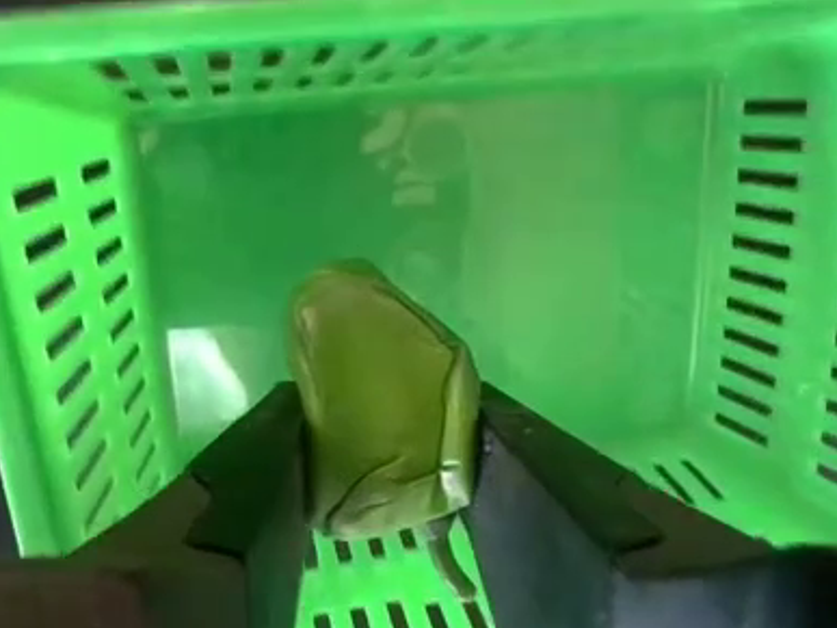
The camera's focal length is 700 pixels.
Question: What is the vertical displacement of the green toy pepper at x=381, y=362 from the gripper axis in the gripper's frame? Report lengths in cm.
Answer: Up: 1.6 cm.

Question: Where is the green basket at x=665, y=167 left-right relative to the gripper fingers, and how far?
(A) right: 6.4 cm
(B) left: 6.4 cm
Answer: (A)

Question: what's the side-to-side gap from the fingers to the green toy pepper
Report lengths in cm.
Answer: Left: 0.3 cm.

Question: In the wrist-mounted camera's picture, how far above or below the tool's aim does the green basket appear?
(A) up: 2.9 cm
(B) down: 2.9 cm
Answer: (A)

